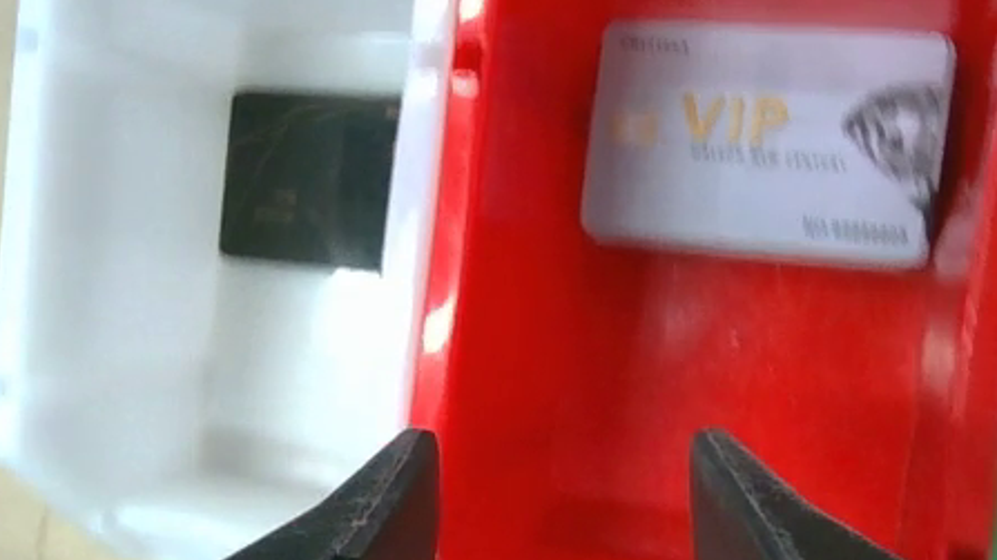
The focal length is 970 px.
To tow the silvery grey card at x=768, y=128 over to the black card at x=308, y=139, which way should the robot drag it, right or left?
Left.

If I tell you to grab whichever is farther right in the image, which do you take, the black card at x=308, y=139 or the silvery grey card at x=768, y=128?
The silvery grey card.

